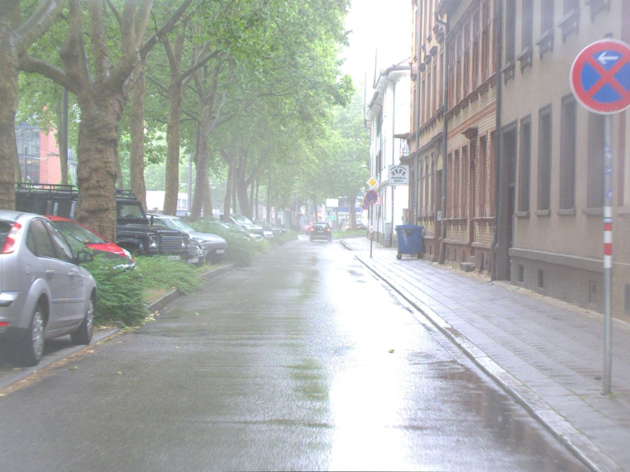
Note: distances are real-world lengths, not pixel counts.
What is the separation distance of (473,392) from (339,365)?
2.60m

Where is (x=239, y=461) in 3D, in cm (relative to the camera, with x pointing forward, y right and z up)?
(806, -45, -134)

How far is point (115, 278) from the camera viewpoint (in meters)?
18.6

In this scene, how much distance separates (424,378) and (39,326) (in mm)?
3622

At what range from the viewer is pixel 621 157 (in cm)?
1936

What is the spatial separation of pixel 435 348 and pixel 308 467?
7.67 m

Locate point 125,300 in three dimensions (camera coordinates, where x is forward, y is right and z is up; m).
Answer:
(18.31, -2.57, -0.87)

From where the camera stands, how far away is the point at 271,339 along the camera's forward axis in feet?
53.0

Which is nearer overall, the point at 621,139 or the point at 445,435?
the point at 445,435

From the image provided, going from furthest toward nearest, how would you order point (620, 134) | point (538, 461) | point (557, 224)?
point (557, 224) > point (620, 134) > point (538, 461)

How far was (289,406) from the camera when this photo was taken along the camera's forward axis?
10429 mm

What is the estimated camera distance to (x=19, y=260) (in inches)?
489

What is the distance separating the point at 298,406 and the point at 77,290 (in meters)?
4.39

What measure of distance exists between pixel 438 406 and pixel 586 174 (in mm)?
13159

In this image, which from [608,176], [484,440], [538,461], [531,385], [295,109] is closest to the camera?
[538,461]

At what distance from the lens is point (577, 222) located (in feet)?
74.7

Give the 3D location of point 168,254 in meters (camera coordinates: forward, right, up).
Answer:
(27.52, -2.98, -0.37)

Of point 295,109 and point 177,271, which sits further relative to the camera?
point 295,109

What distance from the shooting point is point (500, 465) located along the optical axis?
26.9 ft

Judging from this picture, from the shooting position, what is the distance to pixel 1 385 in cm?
1145

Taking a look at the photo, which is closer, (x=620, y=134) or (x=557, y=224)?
(x=620, y=134)

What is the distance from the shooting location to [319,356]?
561 inches

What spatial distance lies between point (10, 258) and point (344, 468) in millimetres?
5530
